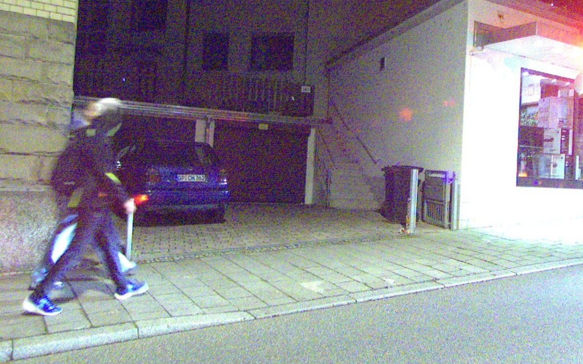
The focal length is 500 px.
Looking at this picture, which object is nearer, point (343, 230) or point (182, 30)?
point (343, 230)

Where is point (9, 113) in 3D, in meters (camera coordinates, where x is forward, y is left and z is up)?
(5.34, 2.99, 0.70)

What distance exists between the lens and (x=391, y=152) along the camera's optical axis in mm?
11556

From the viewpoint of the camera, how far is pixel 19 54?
5.36m

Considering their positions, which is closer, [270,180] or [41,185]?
[41,185]

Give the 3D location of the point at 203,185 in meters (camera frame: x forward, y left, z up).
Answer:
(8.37, 1.45, -0.05)

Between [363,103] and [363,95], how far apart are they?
0.21 metres

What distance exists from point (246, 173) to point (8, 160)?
809 centimetres

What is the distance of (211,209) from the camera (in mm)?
8905

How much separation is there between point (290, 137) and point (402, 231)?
6059mm

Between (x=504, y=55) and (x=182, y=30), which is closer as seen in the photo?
(x=504, y=55)

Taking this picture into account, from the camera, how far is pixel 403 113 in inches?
432

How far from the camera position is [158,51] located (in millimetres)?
18871

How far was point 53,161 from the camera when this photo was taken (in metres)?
4.13

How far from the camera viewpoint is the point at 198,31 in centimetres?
1897

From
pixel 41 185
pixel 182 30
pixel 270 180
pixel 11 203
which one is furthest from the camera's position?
pixel 182 30

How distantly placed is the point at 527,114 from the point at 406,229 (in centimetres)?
578

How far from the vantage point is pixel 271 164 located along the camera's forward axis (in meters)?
13.5

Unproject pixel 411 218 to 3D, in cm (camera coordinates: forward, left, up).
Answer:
(846, -202, -58)

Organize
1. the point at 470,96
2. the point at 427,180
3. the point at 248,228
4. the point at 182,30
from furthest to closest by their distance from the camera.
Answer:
the point at 182,30 > the point at 427,180 > the point at 470,96 > the point at 248,228

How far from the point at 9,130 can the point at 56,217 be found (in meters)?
1.83

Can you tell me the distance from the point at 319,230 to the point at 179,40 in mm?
13101

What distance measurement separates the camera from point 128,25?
19.5m
